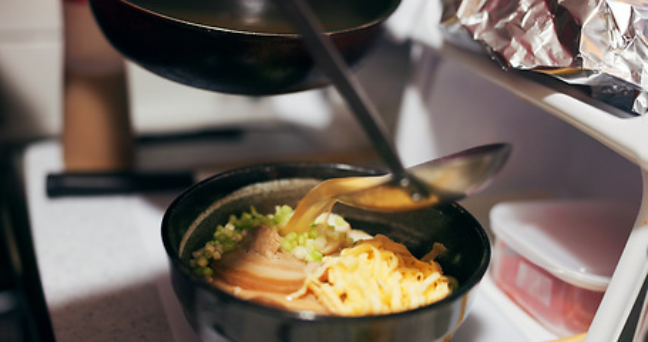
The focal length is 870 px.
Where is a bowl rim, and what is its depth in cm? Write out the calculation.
Position in the image: (312, 315)
Opposite edges: (161, 232), (483, 275)
Apparent span = √((483 − 161)² + (275 − 232)²) = 325 px
Physical span ≈ 17.3 cm
Depth = focal length × physical span / apparent span = 870 × 17.3 / 325 = 46.3 cm
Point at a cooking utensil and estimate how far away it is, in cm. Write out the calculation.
Position in the image: (432, 178)
Opposite edges: (338, 200), (506, 160)
Apparent span = √((506 − 338)² + (200 − 160)²) = 173 px
Physical span ≈ 9.1 cm
Depth = focal length × physical span / apparent span = 870 × 9.1 / 173 = 45.8 cm
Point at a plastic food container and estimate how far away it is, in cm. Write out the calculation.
Position in the image: (558, 257)
Opposite edges: (509, 295), (627, 205)
Apparent span = √((627 − 509)² + (295 − 205)²) = 148 px
Physical span ≈ 9.9 cm
Depth = focal length × physical span / apparent span = 870 × 9.9 / 148 = 58.2 cm
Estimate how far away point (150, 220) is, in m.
0.677
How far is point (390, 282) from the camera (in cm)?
49.5
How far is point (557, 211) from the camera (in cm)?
63.2
